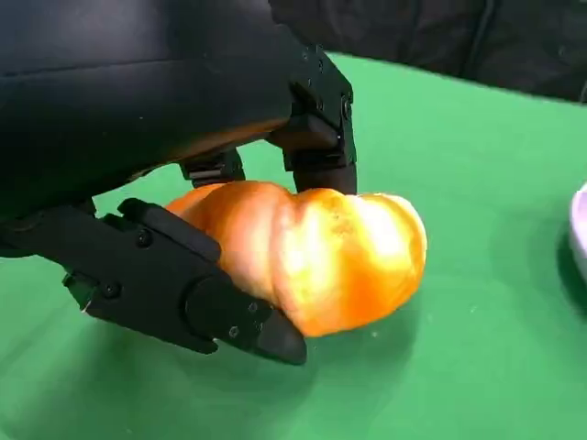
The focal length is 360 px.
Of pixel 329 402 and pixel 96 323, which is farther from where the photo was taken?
pixel 96 323

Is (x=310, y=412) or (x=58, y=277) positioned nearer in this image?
(x=310, y=412)

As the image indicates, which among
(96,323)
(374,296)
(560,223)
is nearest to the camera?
(374,296)

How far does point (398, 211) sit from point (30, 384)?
0.155 meters

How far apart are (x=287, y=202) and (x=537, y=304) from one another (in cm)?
14.3

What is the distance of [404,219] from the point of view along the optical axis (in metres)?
0.130

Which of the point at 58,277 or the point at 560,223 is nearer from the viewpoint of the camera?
the point at 58,277

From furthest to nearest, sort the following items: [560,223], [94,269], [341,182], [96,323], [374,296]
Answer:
[560,223], [96,323], [341,182], [374,296], [94,269]

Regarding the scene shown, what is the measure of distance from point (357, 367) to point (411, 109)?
313 millimetres

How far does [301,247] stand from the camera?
0.373 ft

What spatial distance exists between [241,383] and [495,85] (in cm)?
93.3

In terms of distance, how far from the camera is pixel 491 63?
2.677ft

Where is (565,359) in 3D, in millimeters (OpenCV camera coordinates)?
(115, 60, 154)

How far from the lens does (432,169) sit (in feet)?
0.929

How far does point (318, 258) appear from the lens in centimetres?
11.3

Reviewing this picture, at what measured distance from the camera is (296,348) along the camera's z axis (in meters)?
0.116

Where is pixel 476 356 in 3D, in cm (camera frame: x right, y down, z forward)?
(7.7, 5.8, 15.4)

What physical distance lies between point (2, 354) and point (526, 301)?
239 millimetres

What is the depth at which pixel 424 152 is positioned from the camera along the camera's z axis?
12.06 inches

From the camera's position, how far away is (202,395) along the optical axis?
0.449ft

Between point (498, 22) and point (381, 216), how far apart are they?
0.867 metres

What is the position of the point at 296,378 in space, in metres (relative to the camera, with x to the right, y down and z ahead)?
(-0.001, 0.063, 0.144)

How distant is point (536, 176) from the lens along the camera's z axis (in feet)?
0.920
